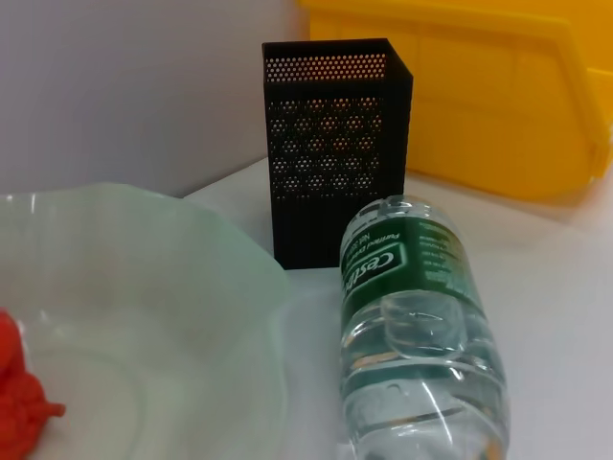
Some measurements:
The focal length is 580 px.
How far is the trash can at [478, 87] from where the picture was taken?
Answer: I'd estimate 36.4 centimeters.
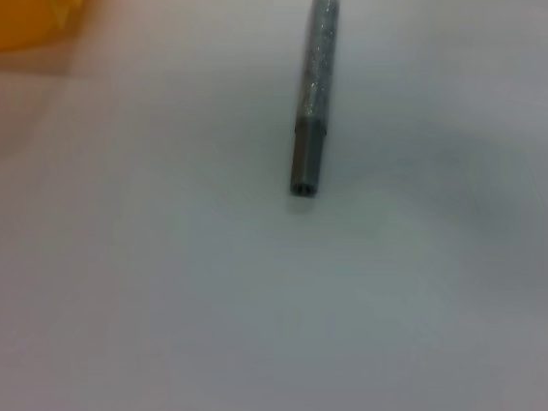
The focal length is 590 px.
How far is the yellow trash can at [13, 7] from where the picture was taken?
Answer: I'd estimate 25.2 centimeters.
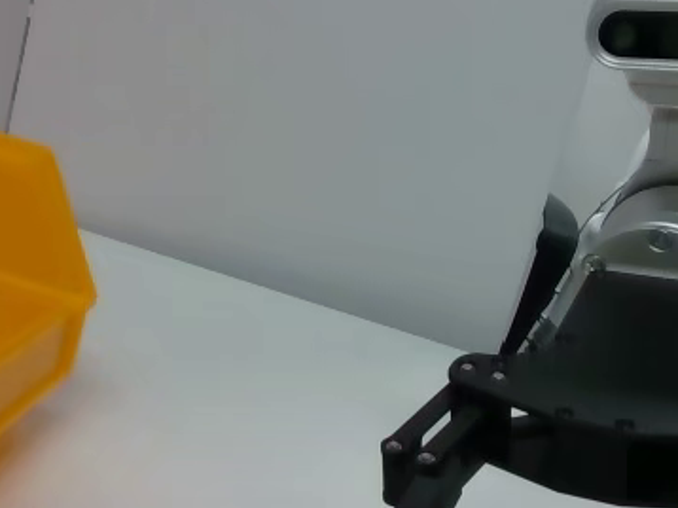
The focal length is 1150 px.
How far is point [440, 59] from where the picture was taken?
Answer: I'd estimate 81.9 centimeters.
